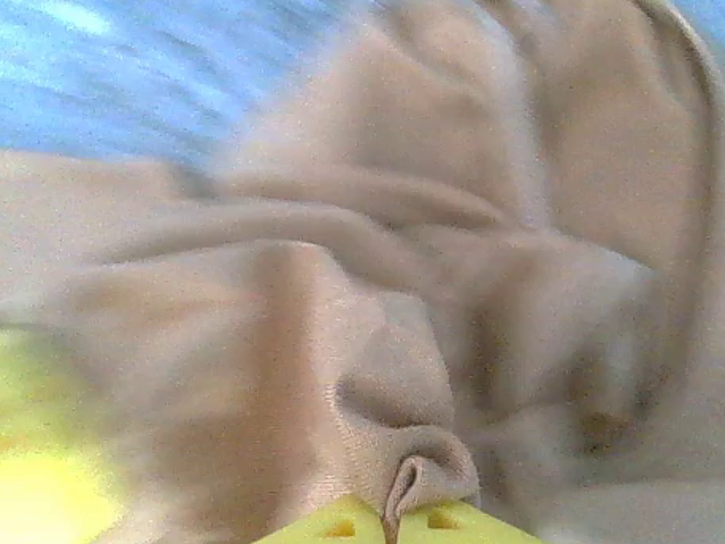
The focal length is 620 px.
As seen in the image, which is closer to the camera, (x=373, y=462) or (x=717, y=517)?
(x=373, y=462)

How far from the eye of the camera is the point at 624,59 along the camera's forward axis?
0.530 ft

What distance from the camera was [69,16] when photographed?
0.29 meters

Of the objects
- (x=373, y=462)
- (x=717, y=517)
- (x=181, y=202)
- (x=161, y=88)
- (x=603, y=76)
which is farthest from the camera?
(x=161, y=88)

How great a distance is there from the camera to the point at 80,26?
288 mm

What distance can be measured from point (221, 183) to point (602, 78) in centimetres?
12.6

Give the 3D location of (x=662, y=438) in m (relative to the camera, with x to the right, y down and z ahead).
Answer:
(0.075, 0.041, 0.150)

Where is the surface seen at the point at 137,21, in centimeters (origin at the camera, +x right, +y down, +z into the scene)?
(-9.6, -10.7, 26.9)

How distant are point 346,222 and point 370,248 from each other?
1.1 cm

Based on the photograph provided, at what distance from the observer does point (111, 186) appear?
0.27 metres

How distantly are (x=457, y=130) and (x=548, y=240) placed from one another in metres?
0.04

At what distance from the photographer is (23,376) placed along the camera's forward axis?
0.10 meters

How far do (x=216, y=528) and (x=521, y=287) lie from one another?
105 millimetres

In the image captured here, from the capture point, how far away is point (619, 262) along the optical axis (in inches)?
6.16

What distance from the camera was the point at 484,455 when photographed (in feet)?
0.51

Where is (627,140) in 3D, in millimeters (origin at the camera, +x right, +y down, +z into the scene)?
(70, -35, 163)

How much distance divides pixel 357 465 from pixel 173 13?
0.23 m

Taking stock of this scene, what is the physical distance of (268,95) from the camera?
233 millimetres

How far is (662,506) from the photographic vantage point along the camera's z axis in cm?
14.2

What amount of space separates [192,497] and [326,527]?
10.6 centimetres

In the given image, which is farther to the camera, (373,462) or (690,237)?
(690,237)

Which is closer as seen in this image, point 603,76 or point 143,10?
point 603,76

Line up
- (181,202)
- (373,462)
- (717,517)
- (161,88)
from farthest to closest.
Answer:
(161,88)
(181,202)
(717,517)
(373,462)
